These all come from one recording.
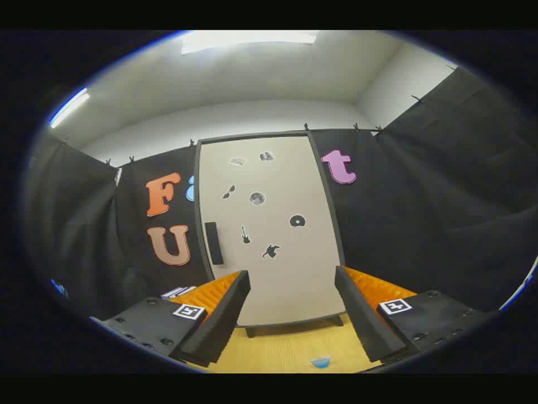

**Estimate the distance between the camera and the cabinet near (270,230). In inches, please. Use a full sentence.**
Looking through the camera, the cabinet near (270,230) is about 19.5 inches away.

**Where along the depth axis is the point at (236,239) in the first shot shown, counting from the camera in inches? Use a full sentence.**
The depth at the point at (236,239) in the first shot shown is 19.1 inches.

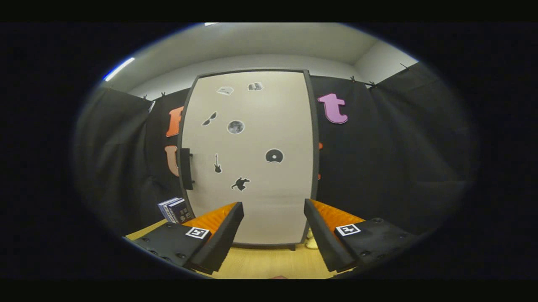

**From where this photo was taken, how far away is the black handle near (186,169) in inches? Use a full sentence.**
The black handle near (186,169) has a depth from the camera of 12.0 inches.

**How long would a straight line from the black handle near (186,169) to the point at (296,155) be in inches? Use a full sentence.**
Going straight from the black handle near (186,169) to the point at (296,155) covers 11.4 inches.

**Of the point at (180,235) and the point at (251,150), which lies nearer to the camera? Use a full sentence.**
The point at (180,235) and the point at (251,150) differ in depth, and the closer of them is the point at (180,235).

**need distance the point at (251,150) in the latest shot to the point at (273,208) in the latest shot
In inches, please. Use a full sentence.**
Measured in 3D, the distance from the point at (251,150) in the latest shot to the point at (273,208) in the latest shot is 7.6 inches.

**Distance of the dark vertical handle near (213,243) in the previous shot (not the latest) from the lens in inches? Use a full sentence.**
Judging by eye, the dark vertical handle near (213,243) in the previous shot (not the latest) is 18.4 inches from the camera.

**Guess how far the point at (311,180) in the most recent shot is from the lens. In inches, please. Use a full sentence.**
The point at (311,180) in the most recent shot sits 13.8 inches from the camera.

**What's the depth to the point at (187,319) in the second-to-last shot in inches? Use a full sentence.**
Measured from the camera, the point at (187,319) in the second-to-last shot is 2.5 inches away.

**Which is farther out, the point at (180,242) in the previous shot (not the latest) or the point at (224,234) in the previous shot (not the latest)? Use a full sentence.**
Between the point at (180,242) in the previous shot (not the latest) and the point at (224,234) in the previous shot (not the latest), the object deeper in the scene is the point at (180,242) in the previous shot (not the latest).

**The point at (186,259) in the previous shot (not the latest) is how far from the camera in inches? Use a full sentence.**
The point at (186,259) in the previous shot (not the latest) is at a depth of 35.6 inches.

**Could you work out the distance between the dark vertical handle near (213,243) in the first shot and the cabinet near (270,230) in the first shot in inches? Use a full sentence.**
In the real scene, the dark vertical handle near (213,243) in the first shot and the cabinet near (270,230) in the first shot are separated by 6.3 inches, point to point.

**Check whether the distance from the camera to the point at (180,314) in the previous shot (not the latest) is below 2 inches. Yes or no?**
No.

